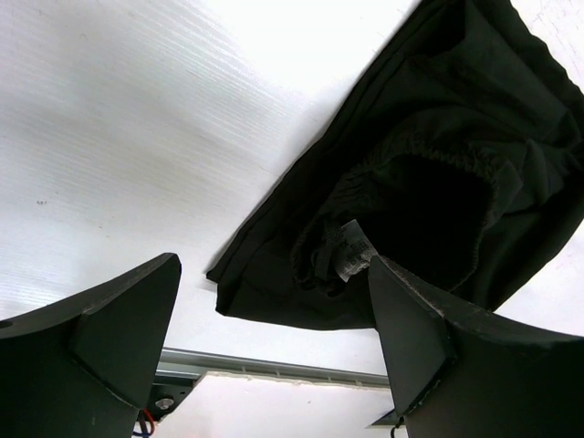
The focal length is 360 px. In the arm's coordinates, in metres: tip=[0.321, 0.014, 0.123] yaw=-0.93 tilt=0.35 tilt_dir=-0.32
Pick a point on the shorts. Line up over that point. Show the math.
Shorts: at (438, 137)
Where the gripper would land: (229, 142)
Offset right in the image: about 0.137 m
Offset up in the image: about -0.001 m
Image right, in the arm's axes = (cos(yaw), sin(yaw)) = (cos(-0.93), sin(-0.93)) = (0.598, -0.802)
Image up, in the arm's axes = (-sin(yaw), cos(yaw)) = (0.802, 0.598)
Move = offset right * image right + offset up * image up = 0.137 * (0.598, -0.802) + (-0.001) * (0.802, 0.598) = (0.081, -0.110) m
New position = tip + move = (0.321, 0.014) + (0.081, -0.110) = (0.402, -0.096) m
Length of the move = sqrt(0.081^2 + (-0.110)^2) = 0.137 m
Lined up already (within 0.02 m)? 0.137 >= 0.02, so no
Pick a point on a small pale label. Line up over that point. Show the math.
Small pale label: at (351, 260)
Where the gripper would land: (229, 142)
Offset right in the image: about 0.075 m
Offset up in the image: about -0.085 m
Image right, in the arm's axes = (cos(yaw), sin(yaw)) = (cos(-0.93), sin(-0.93)) = (0.598, -0.802)
Image up, in the arm's axes = (-sin(yaw), cos(yaw)) = (0.802, 0.598)
Move = offset right * image right + offset up * image up = 0.075 * (0.598, -0.802) + (-0.085) * (0.802, 0.598) = (-0.023, -0.111) m
New position = tip + move = (0.321, 0.014) + (-0.023, -0.111) = (0.298, -0.097) m
Length of the move = sqrt((-0.023)^2 + (-0.111)^2) = 0.113 m
Lined up already (within 0.02 m)? 0.113 >= 0.02, so no
